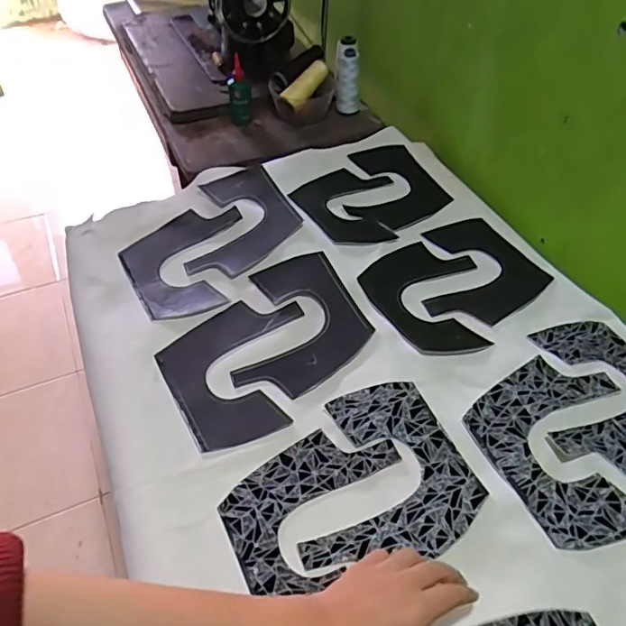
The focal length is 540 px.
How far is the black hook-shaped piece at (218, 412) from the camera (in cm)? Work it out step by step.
Edges: (235, 303), (234, 446)
Physical size ~ 17.1 cm
Size in the image = sqrt((235 - 234)**2 + (446 - 303)**2) = 143 px
Distance = focal length * physical size / size in the image = 540 * 17.1 / 143 = 64.6 cm
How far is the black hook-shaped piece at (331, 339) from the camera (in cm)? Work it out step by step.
Edges: (301, 255), (300, 395)
Physical size ~ 17.4 cm
Size in the image = sqrt((301 - 300)**2 + (395 - 255)**2) = 140 px
Distance = focal length * physical size / size in the image = 540 * 17.4 / 140 = 67.1 cm
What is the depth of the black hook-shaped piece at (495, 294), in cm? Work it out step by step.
Edges: (423, 235), (552, 278)
Physical size ~ 18.7 cm
Size in the image = sqrt((552 - 423)**2 + (278 - 235)**2) = 136 px
Distance = focal length * physical size / size in the image = 540 * 18.7 / 136 = 74.2 cm
